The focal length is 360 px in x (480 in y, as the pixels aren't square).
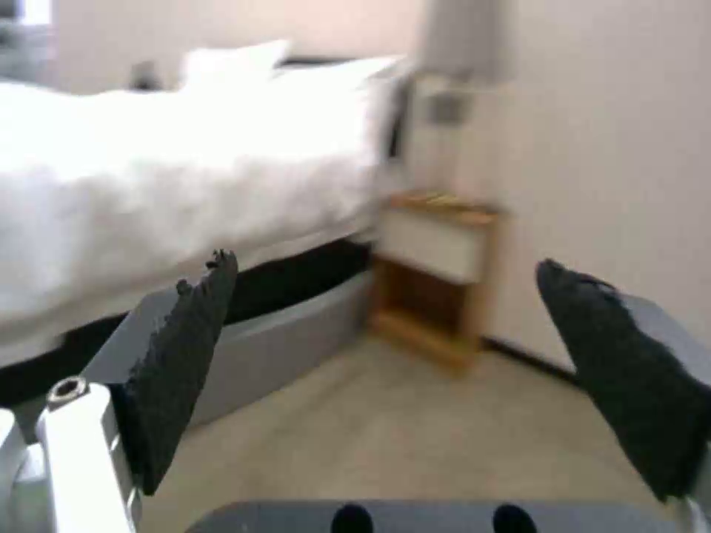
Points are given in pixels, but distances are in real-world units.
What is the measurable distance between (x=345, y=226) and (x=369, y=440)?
0.519 meters

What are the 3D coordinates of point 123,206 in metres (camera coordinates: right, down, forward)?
(-0.409, -0.081, 0.629)

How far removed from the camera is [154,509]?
0.712 meters

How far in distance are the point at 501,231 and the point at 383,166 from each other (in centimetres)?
51.3

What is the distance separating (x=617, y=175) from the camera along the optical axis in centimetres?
121.9

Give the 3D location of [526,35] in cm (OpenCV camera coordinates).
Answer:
(63.6, -64.8, 133.5)

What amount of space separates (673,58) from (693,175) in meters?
0.278

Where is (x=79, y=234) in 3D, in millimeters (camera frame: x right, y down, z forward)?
(-446, -40, 577)

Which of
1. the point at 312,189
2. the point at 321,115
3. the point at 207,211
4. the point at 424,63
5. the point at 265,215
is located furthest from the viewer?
the point at 321,115

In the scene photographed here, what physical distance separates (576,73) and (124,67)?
9.294 ft

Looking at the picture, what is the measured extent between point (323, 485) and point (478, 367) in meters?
0.772

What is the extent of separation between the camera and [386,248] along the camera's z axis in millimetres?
1362

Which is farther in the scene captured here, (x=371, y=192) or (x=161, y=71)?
(x=161, y=71)

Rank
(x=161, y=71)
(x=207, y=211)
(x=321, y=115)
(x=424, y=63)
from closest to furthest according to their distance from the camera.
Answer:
(x=207, y=211) < (x=424, y=63) < (x=321, y=115) < (x=161, y=71)

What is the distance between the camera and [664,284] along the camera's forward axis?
3.840 feet

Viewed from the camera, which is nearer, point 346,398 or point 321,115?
point 346,398

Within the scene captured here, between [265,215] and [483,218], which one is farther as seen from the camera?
[483,218]

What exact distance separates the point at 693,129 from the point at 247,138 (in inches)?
52.27

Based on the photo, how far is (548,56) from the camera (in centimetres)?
130.2

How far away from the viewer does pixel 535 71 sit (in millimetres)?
1331

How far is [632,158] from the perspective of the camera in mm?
1190

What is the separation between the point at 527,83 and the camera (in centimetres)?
134.9

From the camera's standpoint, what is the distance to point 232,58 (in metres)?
1.886
